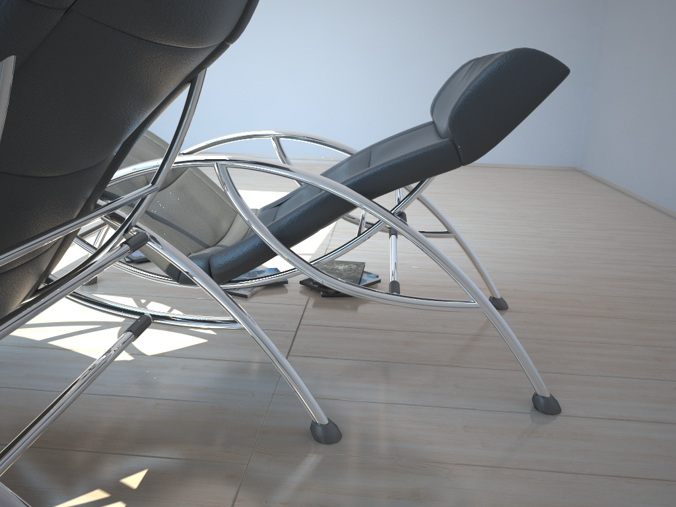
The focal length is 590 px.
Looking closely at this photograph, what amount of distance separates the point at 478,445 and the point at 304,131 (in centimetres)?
519

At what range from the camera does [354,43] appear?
5985 mm

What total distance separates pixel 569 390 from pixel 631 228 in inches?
94.8

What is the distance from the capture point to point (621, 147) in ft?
16.6

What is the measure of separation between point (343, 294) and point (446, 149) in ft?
3.50

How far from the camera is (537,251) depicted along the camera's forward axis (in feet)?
10.4

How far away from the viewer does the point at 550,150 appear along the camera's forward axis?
6121mm

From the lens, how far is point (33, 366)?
1.78 meters

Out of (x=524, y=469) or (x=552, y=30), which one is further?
(x=552, y=30)

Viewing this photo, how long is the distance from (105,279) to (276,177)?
282 centimetres

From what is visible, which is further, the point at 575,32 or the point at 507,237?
the point at 575,32

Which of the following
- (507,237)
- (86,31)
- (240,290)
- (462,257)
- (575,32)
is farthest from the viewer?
(575,32)

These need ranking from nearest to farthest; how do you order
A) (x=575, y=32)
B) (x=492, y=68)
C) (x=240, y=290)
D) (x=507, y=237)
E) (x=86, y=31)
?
1. (x=86, y=31)
2. (x=492, y=68)
3. (x=240, y=290)
4. (x=507, y=237)
5. (x=575, y=32)

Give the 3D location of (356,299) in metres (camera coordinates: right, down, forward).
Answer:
(0.08, 0.19, 2.40)

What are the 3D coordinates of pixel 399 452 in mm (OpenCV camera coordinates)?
(149, 485, 1426)

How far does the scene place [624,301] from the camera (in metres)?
2.47

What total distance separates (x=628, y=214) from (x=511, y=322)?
7.95 feet

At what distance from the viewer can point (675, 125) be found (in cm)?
413

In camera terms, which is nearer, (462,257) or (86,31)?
(86,31)

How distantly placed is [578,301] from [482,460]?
4.19ft

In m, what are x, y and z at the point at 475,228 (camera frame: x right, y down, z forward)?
(0.85, -0.16, 3.63)

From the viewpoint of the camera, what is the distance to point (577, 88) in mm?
5927

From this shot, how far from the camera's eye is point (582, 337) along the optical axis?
2.10m
